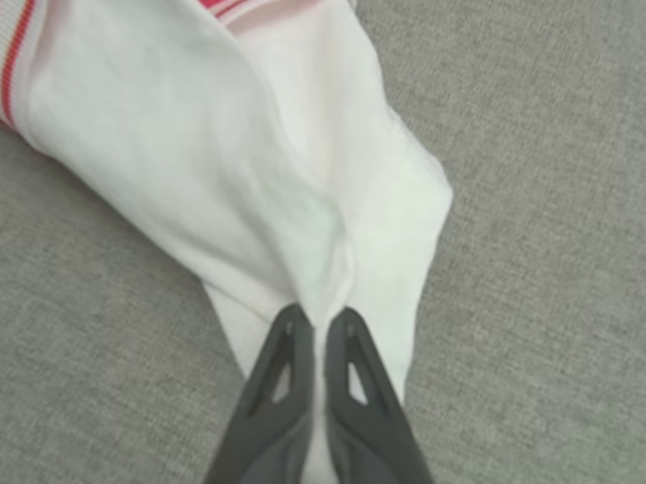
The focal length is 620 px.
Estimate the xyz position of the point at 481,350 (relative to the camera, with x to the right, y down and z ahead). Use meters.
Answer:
(0.039, 0.027, 0.154)

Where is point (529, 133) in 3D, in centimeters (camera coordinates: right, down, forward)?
(6.1, -3.2, 18.5)

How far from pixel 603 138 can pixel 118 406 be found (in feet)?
0.511

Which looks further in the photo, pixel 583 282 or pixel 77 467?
pixel 583 282

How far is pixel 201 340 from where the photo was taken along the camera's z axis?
149 mm

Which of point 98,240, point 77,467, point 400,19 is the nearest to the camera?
point 77,467

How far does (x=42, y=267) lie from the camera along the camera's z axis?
15.4cm

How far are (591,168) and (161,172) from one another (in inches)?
4.95

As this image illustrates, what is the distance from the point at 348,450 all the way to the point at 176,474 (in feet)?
0.251

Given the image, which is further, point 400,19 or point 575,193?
point 400,19

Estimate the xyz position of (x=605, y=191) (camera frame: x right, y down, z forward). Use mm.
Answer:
(80, -14, 179)

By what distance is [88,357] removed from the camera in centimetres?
14.5

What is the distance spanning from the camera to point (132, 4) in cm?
11.8

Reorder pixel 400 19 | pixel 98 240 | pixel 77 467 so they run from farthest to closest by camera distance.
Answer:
pixel 400 19, pixel 98 240, pixel 77 467

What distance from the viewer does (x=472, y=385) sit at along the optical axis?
5.91 inches

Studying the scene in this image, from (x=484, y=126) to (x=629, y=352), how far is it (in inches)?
2.92

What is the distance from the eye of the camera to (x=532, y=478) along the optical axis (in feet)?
0.468

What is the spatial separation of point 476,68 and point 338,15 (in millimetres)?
57

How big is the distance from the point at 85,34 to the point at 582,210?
13.5cm

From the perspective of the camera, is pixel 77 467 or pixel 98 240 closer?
pixel 77 467

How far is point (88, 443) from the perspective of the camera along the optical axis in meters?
0.138

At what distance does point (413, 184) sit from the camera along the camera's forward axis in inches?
5.22

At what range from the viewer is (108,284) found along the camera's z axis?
0.153 metres
